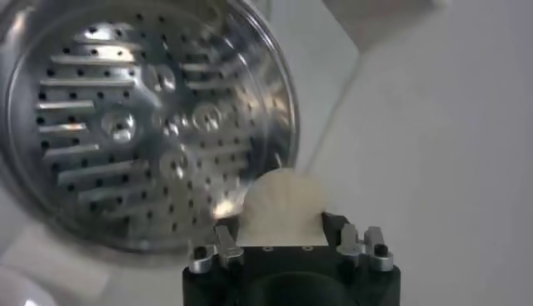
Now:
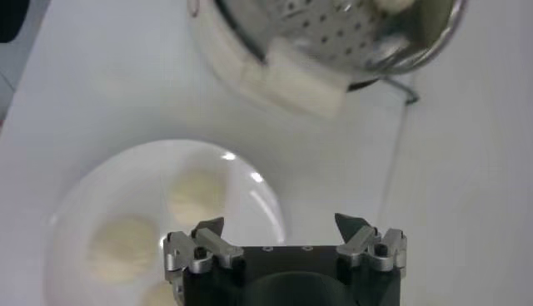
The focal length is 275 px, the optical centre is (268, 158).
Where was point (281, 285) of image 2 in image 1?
on the gripper
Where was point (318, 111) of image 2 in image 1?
[74, 286]
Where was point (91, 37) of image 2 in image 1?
out of view
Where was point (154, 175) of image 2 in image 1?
out of view
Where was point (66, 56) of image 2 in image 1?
out of view
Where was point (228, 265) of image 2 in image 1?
on the gripper
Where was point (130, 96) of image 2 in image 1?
out of view
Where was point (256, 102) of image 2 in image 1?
hidden
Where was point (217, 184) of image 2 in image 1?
out of view
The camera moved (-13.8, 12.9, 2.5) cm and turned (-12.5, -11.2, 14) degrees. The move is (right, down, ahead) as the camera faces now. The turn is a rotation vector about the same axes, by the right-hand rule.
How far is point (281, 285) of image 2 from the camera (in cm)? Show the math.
Match in image 1: it moves with the camera, so can't triangulate
Estimated depth: about 13.2 cm
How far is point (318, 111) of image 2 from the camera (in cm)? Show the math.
Match in image 1: (74, 286)
Lens distortion: small
With the camera's turn undone = (74, 286) rotated by (12.5, 11.2, -14) degrees = (179, 240)
Parallax in x = 179 - 318 = -139 px
Pixels from centre = 179 - 268 = -89 px
Depth = (focal length * move right - pixels from centre * move ahead) / parallax = (275 * (-13.8) - (-89) * 2.5) / (-139) = (-3795 - (-222.5)) / (-139) = -3572.5 / (-139) = 25.7 cm
